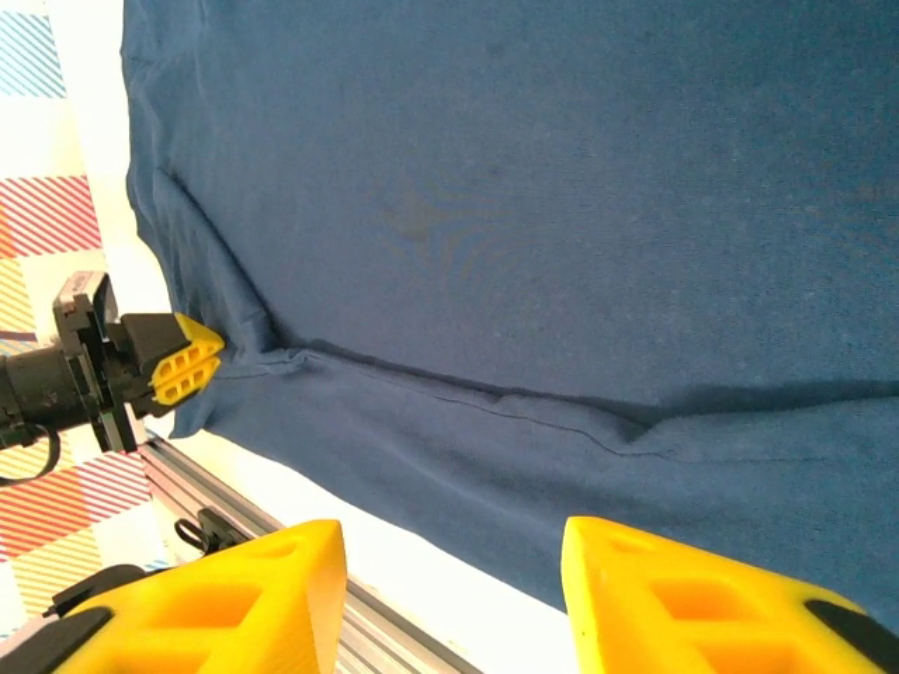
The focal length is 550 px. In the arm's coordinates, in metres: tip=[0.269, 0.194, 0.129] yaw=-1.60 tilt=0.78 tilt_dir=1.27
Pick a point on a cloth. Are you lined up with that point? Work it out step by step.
Cloth: at (562, 211)
Spot straight below the gripper: (708, 373)
Offset right in the image ~ -0.055 m
Offset up in the image ~ 0.049 m
Image right, in the arm's axes = (cos(yaw), sin(yaw)) = (cos(-1.60), sin(-1.60)) = (-0.029, -1.000)
Image up, in the arm's axes = (-sin(yaw), cos(yaw)) = (1.000, -0.029)
Move = offset right * image right + offset up * image up = -0.055 * (-0.029, -1.000) + 0.049 * (1.000, -0.029) = (0.051, 0.054) m
Target = tip + move = (0.269, 0.194) + (0.051, 0.054) = (0.320, 0.248) m
Length of the move = sqrt(0.051**2 + 0.054**2) = 0.074 m
Lined up (within 0.02 m)? 0.074 >= 0.02, so no
